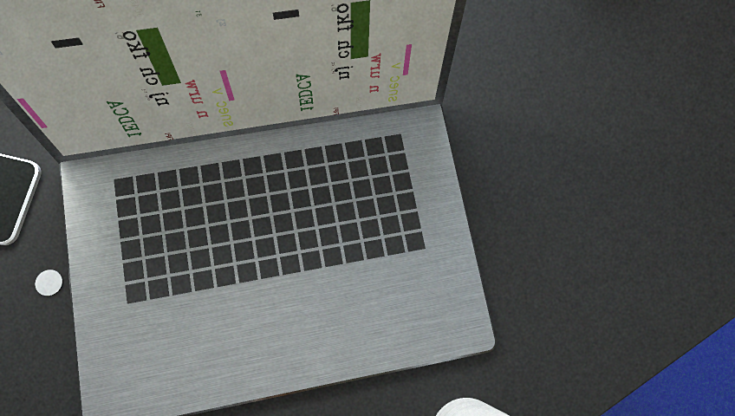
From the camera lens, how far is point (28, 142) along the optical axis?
493mm

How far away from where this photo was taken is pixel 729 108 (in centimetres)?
55.8

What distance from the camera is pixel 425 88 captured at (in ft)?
1.621

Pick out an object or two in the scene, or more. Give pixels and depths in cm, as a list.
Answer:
- coin (48, 282): 46.8 cm
- laptop (250, 192): 48.7 cm

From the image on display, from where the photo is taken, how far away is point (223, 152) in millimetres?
494

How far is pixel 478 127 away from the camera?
53.2 cm

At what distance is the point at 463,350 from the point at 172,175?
303 millimetres

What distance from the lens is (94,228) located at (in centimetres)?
47.1

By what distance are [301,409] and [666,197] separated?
0.404 m

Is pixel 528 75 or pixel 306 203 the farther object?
pixel 528 75

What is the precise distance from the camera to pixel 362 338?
47.0 centimetres

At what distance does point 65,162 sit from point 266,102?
0.189 meters

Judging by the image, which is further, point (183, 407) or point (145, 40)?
point (183, 407)

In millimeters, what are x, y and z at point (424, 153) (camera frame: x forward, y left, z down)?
(509, -54, -51)

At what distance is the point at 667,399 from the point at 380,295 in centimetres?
128.1

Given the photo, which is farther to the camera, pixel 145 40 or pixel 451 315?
pixel 451 315

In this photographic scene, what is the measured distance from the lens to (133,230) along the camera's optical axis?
1.549 ft

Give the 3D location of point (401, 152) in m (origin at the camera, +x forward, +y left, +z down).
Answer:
(0.507, -0.032, -0.052)
